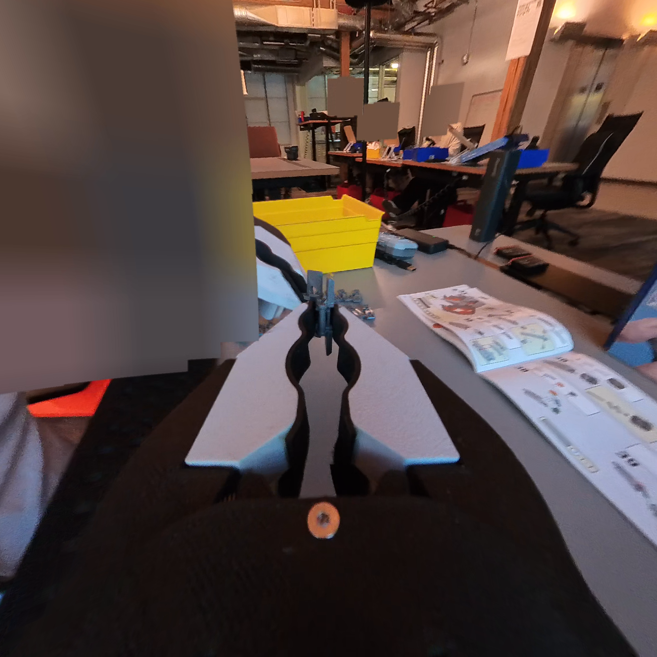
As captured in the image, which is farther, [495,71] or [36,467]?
[495,71]

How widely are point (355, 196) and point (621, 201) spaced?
158.66 inches

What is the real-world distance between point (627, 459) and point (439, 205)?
3274 millimetres

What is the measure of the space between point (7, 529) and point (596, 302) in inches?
26.82

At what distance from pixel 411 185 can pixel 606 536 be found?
12.079 feet

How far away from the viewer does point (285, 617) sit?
0.040 meters

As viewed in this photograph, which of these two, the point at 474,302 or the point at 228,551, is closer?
the point at 228,551

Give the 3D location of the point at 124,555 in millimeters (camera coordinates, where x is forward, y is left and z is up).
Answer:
(49, 36, -41)

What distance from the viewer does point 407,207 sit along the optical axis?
3496mm

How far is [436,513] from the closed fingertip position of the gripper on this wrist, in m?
0.115

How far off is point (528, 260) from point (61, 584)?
69.3 cm

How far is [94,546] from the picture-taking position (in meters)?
0.050

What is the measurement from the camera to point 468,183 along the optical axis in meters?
2.120

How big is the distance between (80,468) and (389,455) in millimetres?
245

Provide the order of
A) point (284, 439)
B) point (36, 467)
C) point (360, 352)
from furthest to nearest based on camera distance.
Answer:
1. point (36, 467)
2. point (360, 352)
3. point (284, 439)

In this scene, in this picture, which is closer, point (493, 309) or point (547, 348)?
point (547, 348)

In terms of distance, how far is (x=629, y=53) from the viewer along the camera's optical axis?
4791mm

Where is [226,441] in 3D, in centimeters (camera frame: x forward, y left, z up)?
(6.8, 2.5, -2.8)

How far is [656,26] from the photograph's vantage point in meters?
4.617

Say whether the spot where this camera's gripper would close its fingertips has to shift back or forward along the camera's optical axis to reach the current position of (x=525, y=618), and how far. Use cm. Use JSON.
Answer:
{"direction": "back", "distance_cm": 11.3}

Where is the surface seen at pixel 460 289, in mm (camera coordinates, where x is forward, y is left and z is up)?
(453, -217, 64)

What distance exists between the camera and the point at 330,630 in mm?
39

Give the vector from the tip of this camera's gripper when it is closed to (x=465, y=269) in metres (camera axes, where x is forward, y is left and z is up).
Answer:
(0.371, -0.262, 0.099)

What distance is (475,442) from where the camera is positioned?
68mm

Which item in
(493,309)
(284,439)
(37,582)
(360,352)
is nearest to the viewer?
(284,439)

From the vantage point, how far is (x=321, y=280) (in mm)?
148

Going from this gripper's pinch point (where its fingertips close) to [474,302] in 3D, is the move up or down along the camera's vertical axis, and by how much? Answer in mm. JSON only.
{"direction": "up", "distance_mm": 26}
